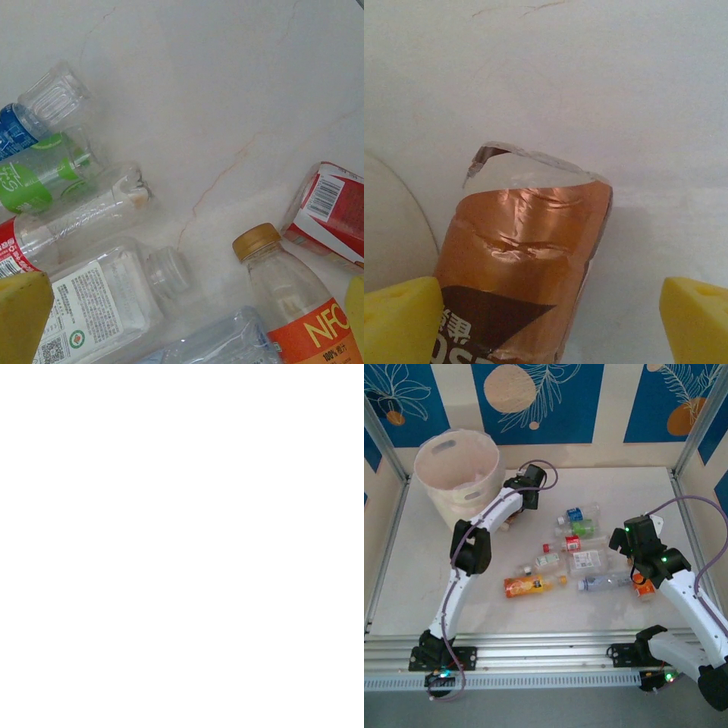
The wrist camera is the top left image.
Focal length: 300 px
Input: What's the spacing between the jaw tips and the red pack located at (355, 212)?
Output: Roughly 16.8 cm.
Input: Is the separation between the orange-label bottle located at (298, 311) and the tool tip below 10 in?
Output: yes
